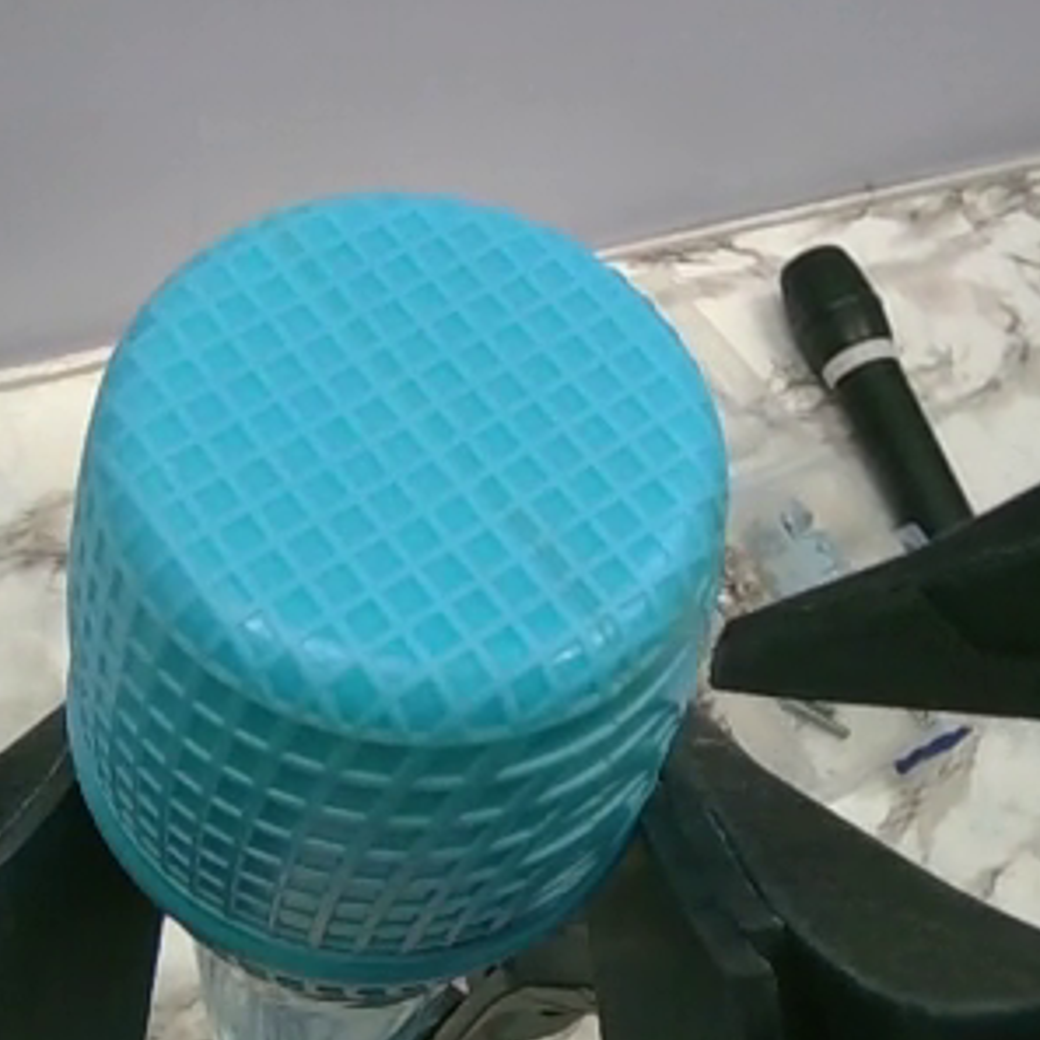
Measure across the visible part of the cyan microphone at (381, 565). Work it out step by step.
Actual size ~ 5.6 cm
Endpoints: (222, 243), (560, 927)
Apparent size = sqrt((560 - 222)**2 + (927 - 243)**2) = 763 px
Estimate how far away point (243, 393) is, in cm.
8.4
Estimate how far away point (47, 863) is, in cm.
9.2
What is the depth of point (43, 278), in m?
0.587
